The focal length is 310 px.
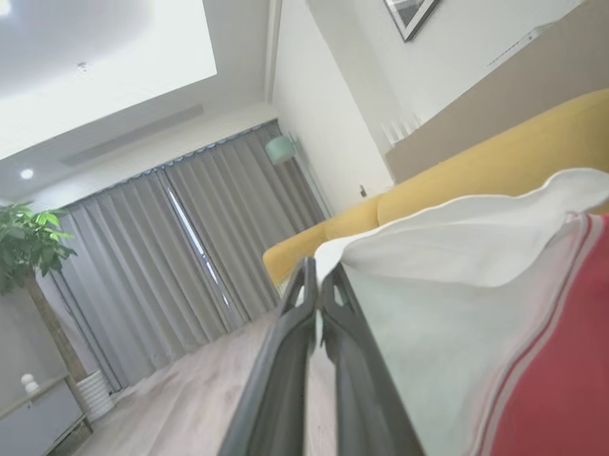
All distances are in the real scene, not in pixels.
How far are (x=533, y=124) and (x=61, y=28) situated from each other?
2624 millimetres

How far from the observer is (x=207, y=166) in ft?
11.93

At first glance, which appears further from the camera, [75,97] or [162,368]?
[162,368]

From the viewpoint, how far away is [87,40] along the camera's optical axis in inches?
83.98

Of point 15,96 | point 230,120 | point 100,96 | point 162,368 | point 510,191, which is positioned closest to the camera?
point 510,191

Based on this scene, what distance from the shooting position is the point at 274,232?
366.9cm

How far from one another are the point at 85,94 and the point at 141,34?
738 millimetres

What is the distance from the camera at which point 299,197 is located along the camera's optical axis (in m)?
3.76

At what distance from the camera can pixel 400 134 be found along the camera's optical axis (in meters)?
1.86

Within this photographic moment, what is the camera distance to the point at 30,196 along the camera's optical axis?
10.717ft

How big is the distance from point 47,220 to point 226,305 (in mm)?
1842

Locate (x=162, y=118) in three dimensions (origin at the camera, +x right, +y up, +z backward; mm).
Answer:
(-1443, 1111, -3224)

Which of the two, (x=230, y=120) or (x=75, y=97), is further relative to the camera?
(x=230, y=120)

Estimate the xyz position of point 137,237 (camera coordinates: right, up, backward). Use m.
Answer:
(-1.825, -0.103, -3.450)

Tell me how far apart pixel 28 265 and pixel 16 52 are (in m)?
1.61

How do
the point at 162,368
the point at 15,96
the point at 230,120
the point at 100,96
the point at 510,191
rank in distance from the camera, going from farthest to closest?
the point at 230,120 → the point at 162,368 → the point at 100,96 → the point at 15,96 → the point at 510,191

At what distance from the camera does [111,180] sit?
3.40 meters

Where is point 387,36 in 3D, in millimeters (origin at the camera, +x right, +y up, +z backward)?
(478, 1102, -1782)

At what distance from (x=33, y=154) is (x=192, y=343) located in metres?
2.35

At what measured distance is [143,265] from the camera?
3.43 m

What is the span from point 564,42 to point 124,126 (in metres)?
3.37

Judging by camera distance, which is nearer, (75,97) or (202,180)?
(75,97)

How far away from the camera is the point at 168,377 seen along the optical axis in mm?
2818
